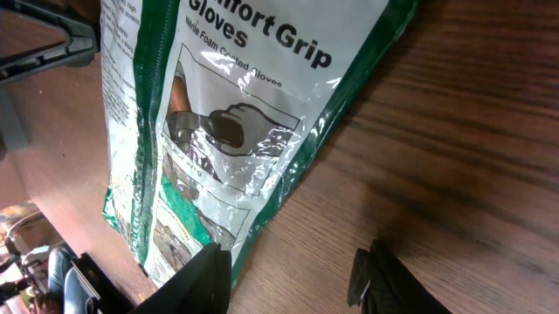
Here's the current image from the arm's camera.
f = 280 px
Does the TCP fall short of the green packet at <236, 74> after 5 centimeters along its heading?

no

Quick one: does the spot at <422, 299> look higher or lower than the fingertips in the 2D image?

lower

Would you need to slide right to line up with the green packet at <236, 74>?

no

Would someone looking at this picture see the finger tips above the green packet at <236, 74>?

no

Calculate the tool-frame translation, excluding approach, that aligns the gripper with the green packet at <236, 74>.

1.3 centimeters to the left, 5.7 centimeters up

